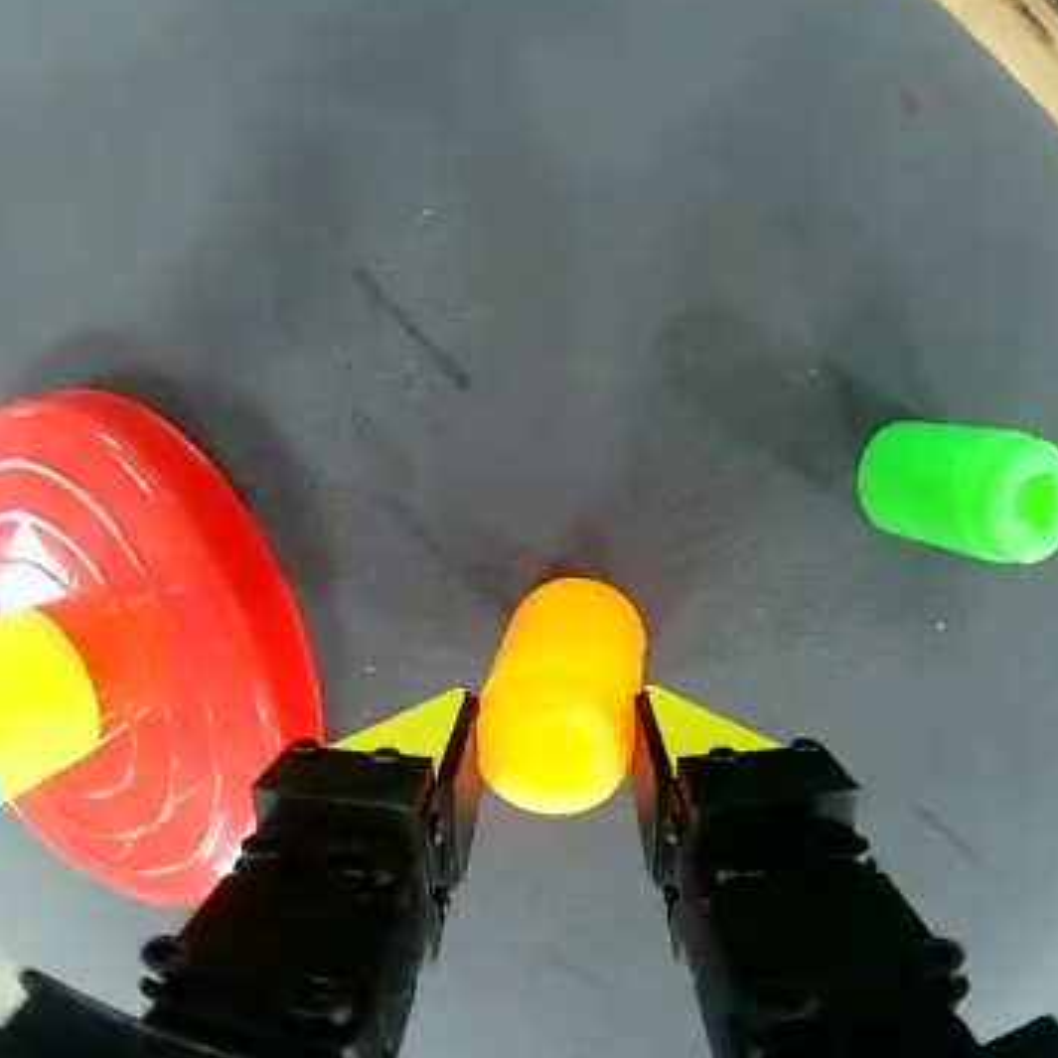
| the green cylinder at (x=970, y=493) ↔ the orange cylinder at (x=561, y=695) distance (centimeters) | 8 |
